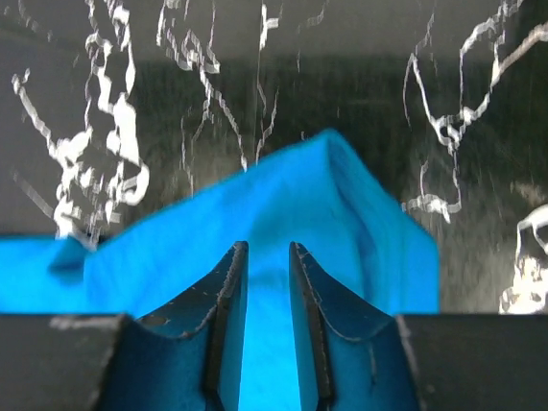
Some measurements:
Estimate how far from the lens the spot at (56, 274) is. Roughly 19.5 centimetres.
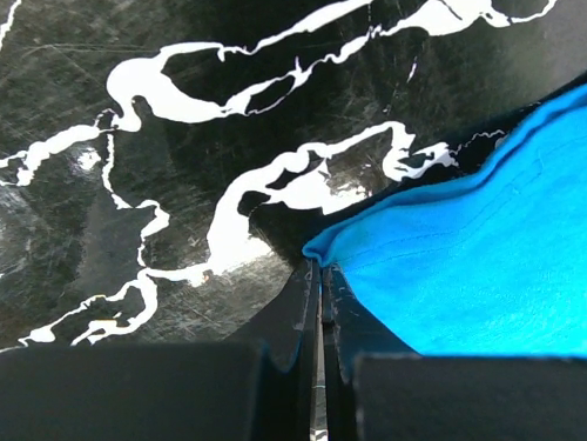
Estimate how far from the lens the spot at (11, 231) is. Roughly 12.9 centimetres.
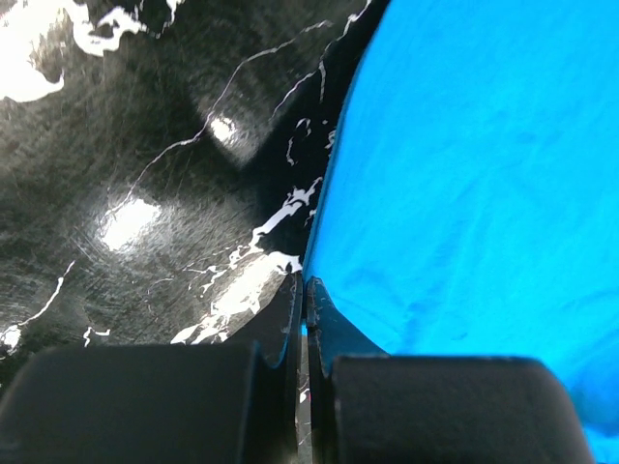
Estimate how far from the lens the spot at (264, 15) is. Roughly 15.1 centimetres.
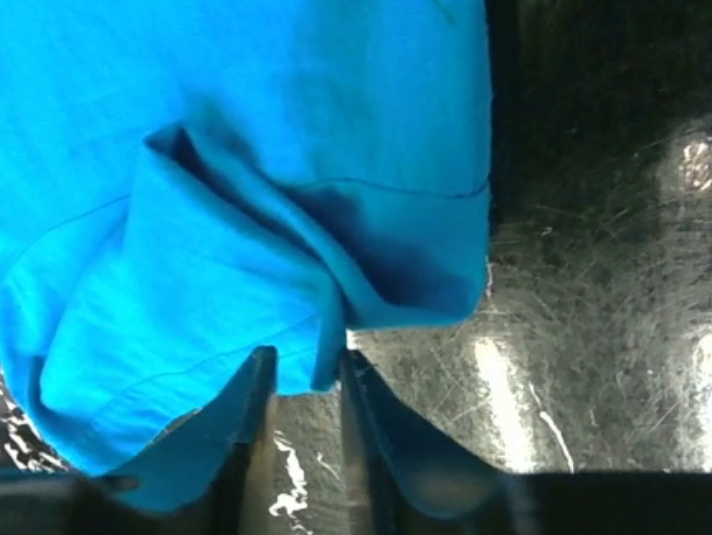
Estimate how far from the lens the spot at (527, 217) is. Roughly 13.3 centimetres.
